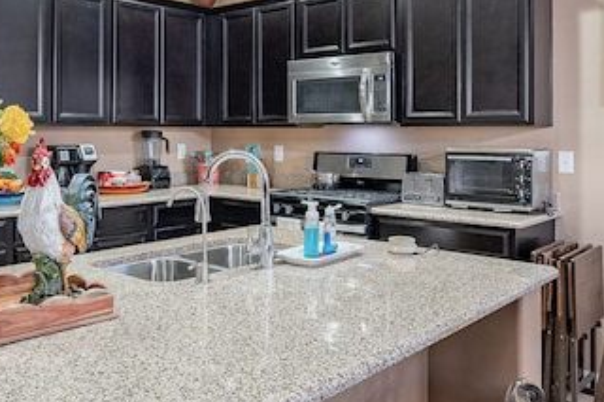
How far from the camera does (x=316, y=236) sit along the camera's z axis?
7.01 ft

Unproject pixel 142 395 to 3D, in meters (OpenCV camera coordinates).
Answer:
(-0.27, 0.32, 1.06)

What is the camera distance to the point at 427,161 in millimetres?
4198

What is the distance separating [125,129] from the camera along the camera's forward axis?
459cm

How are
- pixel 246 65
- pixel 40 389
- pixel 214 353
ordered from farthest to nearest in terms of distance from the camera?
pixel 246 65
pixel 214 353
pixel 40 389

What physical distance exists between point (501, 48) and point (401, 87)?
65 cm

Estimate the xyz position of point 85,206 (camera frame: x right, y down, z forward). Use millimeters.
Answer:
(-649, 19, 1820)

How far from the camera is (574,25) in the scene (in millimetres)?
3588

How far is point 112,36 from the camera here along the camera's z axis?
403cm

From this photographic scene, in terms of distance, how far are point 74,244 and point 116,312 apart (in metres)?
0.19

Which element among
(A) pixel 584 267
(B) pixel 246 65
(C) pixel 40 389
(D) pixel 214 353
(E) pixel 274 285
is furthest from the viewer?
(B) pixel 246 65

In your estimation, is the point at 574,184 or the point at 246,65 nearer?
the point at 574,184

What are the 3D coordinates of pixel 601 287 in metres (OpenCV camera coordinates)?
(1.52, 0.43, 3.58)

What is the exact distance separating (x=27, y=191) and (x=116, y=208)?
2.51m

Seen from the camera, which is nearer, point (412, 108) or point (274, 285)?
point (274, 285)

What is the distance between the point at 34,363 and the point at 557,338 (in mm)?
2735

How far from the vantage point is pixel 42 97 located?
3.66 metres

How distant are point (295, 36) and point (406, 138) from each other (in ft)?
3.40

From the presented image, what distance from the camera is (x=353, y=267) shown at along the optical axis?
2.08 m

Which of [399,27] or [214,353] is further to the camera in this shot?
[399,27]

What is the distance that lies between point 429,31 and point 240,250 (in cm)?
203

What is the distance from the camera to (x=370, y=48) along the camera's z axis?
13.1 feet

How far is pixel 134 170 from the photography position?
4.62 metres
